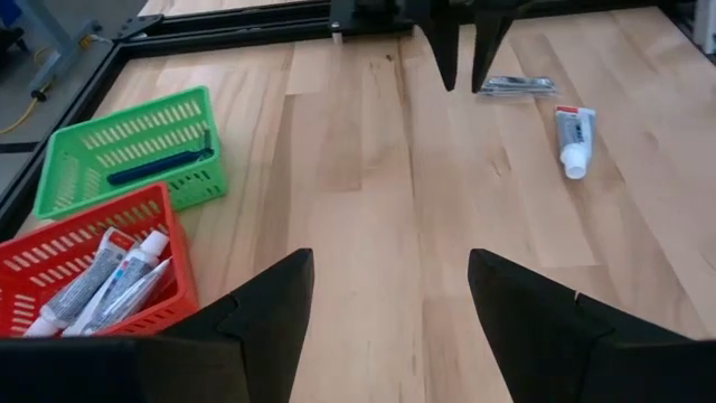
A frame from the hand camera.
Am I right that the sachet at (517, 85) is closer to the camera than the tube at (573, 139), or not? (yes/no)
no

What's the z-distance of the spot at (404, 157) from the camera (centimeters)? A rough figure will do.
That's 36 centimeters.

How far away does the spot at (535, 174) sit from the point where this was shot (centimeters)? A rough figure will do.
Estimated at 33 centimeters.

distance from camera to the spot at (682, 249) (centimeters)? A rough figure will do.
Depth: 27 centimeters.

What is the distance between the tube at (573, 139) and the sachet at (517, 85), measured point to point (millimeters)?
I get 96 millimeters.

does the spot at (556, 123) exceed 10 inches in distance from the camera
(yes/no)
yes

